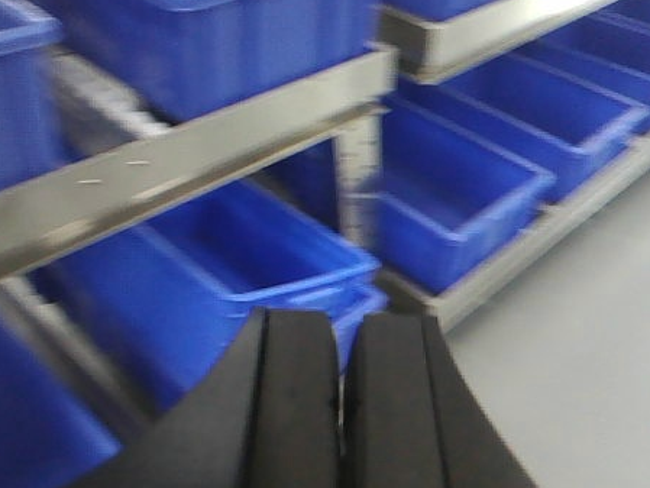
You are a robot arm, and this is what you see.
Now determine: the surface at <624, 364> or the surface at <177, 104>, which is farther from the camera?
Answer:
The surface at <624, 364> is farther.
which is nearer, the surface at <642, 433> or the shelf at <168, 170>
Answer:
That would be the shelf at <168, 170>.
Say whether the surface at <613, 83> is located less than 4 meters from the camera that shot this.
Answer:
yes
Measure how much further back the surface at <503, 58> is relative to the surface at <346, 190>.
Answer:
Roughly 0.95 meters.
